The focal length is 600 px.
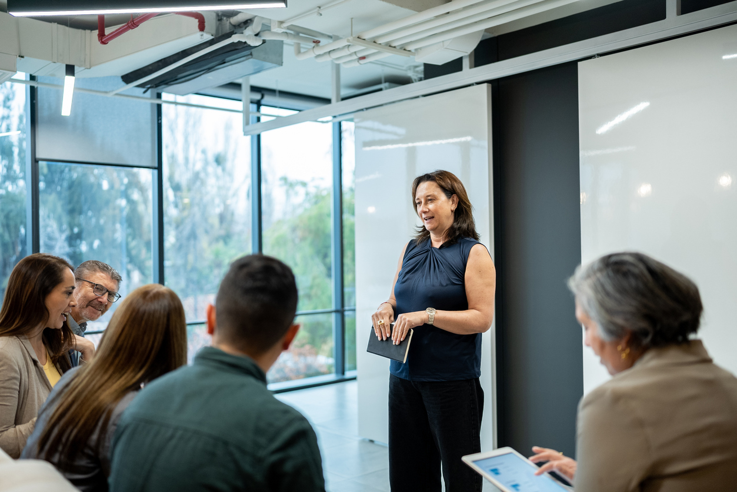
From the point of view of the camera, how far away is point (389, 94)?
438 centimetres

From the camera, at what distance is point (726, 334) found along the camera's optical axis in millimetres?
2848

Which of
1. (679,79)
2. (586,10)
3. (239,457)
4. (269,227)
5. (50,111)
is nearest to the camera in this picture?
(239,457)

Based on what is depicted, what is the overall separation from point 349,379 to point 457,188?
486 centimetres

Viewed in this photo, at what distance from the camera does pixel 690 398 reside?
1.19 metres

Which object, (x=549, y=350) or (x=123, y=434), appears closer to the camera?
(x=123, y=434)

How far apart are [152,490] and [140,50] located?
358 centimetres

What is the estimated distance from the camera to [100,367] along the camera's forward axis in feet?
5.16

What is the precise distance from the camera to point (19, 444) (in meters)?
1.95

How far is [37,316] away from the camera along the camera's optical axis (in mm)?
2217

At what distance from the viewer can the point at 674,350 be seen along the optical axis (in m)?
1.24

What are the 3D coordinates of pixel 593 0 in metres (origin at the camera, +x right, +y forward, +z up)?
(1.29, 3.45, 1.41)

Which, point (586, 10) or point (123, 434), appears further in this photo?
point (586, 10)

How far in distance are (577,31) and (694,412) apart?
2.96 metres

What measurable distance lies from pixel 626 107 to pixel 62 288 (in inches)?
112

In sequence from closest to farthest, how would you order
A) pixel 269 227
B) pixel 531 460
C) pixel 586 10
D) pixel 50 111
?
pixel 531 460 < pixel 586 10 < pixel 50 111 < pixel 269 227

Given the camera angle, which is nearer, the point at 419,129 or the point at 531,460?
the point at 531,460

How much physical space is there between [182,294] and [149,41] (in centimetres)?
286

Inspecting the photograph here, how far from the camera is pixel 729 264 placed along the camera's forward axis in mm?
2836

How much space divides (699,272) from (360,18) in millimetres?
2271

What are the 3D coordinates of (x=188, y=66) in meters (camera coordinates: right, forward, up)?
(-1.27, 4.23, 1.27)

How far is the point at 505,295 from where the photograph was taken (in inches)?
155

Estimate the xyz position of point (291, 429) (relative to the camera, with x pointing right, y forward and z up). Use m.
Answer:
(-0.14, 1.09, -0.33)
